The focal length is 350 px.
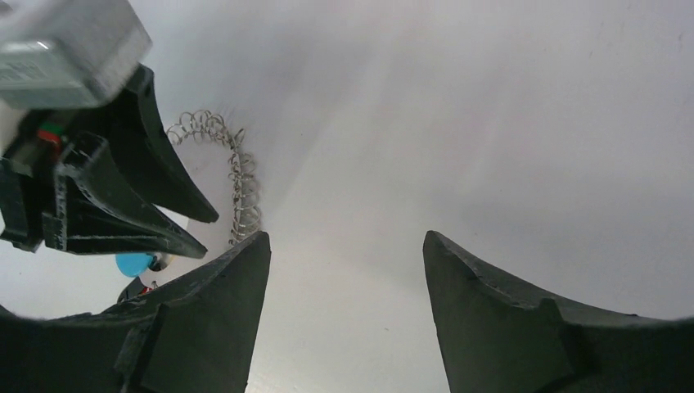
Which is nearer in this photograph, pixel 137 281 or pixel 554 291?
pixel 554 291

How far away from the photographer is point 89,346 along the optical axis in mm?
46

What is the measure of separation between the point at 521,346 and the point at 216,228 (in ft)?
0.953

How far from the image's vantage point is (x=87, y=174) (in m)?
0.148

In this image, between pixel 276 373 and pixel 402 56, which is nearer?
pixel 276 373

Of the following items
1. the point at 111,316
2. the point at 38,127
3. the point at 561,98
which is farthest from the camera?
the point at 561,98

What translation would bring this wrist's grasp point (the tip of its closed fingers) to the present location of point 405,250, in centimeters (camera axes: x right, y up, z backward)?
(4.4, -2.4, -12.1)

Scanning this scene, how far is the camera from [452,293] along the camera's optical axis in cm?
10.9

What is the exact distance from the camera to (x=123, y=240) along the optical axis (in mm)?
219

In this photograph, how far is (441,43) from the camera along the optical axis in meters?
0.331

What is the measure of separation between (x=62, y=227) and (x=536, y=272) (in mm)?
289

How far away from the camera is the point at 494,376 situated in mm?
78

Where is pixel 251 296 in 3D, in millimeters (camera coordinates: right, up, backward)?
(-34, -34, -119)

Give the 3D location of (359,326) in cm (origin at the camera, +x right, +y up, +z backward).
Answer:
(0.7, -9.5, -25.9)

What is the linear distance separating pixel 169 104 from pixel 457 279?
1.250 feet

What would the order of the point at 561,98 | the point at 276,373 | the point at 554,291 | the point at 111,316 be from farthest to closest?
the point at 561,98, the point at 276,373, the point at 554,291, the point at 111,316

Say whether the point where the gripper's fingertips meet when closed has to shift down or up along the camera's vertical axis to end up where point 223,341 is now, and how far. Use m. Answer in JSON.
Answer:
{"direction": "down", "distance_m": 0.021}

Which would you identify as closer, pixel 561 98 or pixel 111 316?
pixel 111 316

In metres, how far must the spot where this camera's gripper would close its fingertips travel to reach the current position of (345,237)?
0.137

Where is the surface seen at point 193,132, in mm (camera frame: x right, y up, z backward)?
(-161, 66, -360)

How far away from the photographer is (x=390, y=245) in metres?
0.275

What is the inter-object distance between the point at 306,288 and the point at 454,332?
18.6 centimetres

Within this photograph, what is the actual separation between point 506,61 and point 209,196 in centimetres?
29.5

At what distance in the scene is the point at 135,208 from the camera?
189 millimetres

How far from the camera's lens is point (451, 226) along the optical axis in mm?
270

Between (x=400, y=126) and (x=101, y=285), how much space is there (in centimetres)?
30.8

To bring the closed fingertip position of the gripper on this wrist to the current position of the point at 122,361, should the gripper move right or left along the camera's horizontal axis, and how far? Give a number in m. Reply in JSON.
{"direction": "left", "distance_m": 0.033}
